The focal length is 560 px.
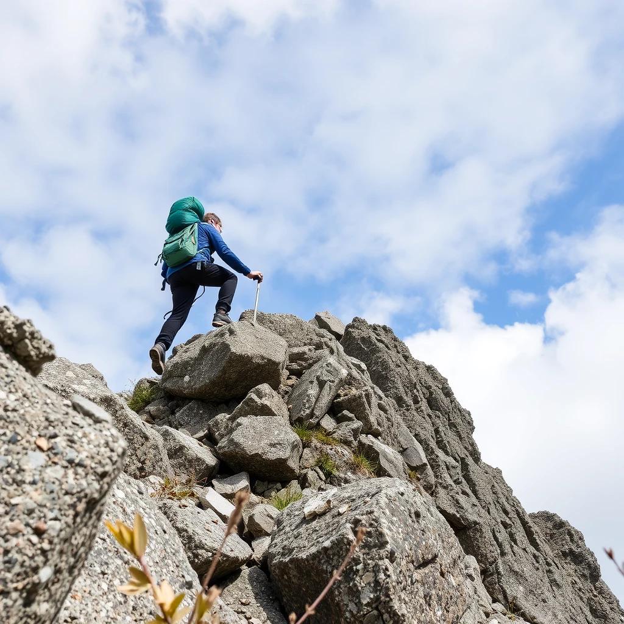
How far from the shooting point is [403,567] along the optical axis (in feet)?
17.5

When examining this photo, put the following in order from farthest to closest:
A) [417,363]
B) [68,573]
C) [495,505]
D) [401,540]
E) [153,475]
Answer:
[417,363]
[495,505]
[153,475]
[401,540]
[68,573]

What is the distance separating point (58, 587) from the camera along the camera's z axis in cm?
260

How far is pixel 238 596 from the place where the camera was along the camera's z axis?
5832 mm

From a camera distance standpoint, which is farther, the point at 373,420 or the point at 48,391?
the point at 373,420

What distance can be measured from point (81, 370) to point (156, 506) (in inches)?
120

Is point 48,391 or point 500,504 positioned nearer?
point 48,391

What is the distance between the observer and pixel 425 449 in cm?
1373

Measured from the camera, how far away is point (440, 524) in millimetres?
6555

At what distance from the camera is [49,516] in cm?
247

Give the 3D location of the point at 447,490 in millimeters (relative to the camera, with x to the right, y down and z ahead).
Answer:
(3081, 4050, 12633)

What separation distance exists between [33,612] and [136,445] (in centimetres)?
444

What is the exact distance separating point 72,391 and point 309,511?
3.20 metres

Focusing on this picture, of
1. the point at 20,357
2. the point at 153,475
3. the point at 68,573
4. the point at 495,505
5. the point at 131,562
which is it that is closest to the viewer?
the point at 68,573

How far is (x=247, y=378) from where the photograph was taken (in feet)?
35.2

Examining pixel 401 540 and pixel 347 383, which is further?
pixel 347 383

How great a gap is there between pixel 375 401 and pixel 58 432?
10689mm

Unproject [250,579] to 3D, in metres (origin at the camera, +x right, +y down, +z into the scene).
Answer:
(-0.69, 2.97, 6.17)

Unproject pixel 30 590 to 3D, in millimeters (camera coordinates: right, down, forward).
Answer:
(-1215, 1202, 2396)

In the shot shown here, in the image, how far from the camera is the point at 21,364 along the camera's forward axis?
316 centimetres

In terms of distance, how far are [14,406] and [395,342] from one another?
1560 cm

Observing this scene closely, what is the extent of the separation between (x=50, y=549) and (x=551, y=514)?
17.0 meters

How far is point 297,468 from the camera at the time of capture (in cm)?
901
